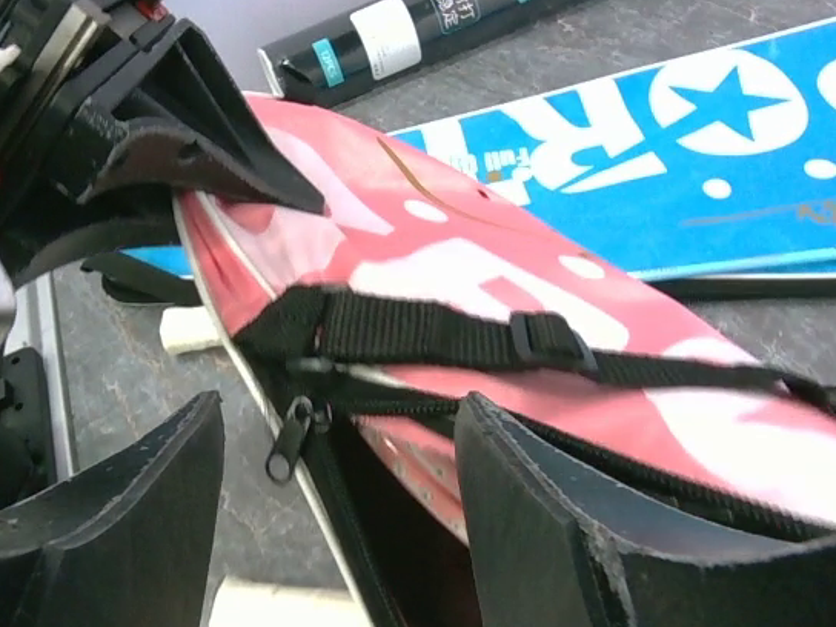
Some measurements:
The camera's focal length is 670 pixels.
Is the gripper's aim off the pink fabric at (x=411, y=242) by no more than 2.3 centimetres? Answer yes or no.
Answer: no
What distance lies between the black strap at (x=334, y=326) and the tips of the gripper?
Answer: about 3.2 centimetres
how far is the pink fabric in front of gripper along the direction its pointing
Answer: about 8.6 centimetres
